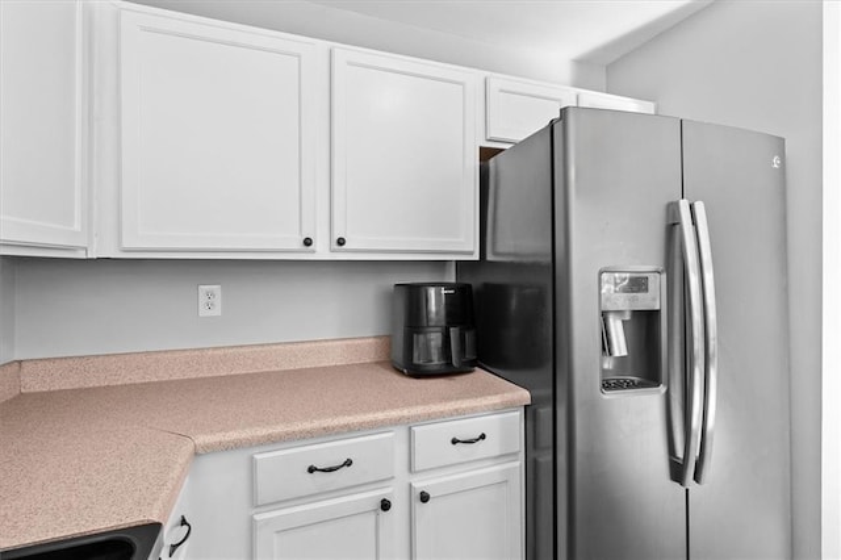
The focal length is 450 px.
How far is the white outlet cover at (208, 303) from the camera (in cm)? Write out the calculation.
Edge pixels: (209, 284), (209, 316)
Actual span: about 12.5 cm
Apparent span = 316 - 284 = 32 px
Distance from the camera = focal length * actual span / apparent span = 450 * 12.5 / 32 = 175.8 cm
